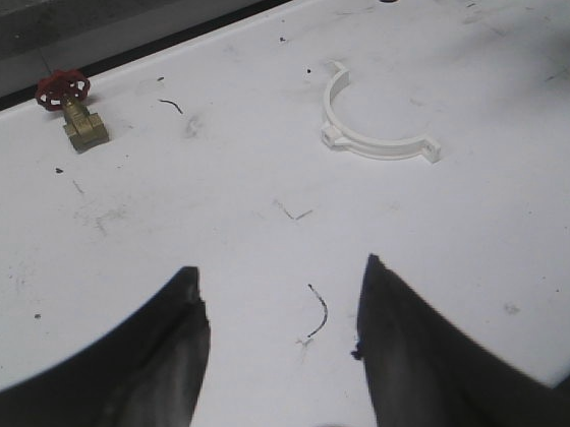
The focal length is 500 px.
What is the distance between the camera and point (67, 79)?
0.47 m

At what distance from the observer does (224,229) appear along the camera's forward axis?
0.42 meters

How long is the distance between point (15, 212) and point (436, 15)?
1.634 feet

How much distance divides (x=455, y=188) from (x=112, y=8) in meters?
0.37

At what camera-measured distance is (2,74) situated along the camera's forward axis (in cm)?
48.9

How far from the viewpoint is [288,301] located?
38.0 centimetres

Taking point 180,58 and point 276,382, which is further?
point 180,58

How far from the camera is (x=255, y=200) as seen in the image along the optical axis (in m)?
0.43

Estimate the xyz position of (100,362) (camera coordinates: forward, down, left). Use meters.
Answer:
(0.078, 0.023, 0.028)

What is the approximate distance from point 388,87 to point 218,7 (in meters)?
0.22

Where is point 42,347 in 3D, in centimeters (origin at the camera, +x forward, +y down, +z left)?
(36.4, 9.5, 17.3)

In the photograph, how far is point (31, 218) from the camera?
429 millimetres

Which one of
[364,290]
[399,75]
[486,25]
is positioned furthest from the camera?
[486,25]

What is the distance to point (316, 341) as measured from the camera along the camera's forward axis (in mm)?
362

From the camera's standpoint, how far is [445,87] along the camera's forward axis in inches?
20.20

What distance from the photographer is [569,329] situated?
361 millimetres

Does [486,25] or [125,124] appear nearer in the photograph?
[125,124]

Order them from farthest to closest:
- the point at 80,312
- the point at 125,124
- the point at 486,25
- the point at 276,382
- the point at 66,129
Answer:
the point at 486,25
the point at 125,124
the point at 66,129
the point at 80,312
the point at 276,382

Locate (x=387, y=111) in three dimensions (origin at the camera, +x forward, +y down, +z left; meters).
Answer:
(0.495, -0.102, -0.102)

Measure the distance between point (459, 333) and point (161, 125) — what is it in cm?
44.1

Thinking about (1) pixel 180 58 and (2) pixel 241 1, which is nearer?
(1) pixel 180 58

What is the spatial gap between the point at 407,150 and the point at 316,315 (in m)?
0.18

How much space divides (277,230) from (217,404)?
0.14 meters
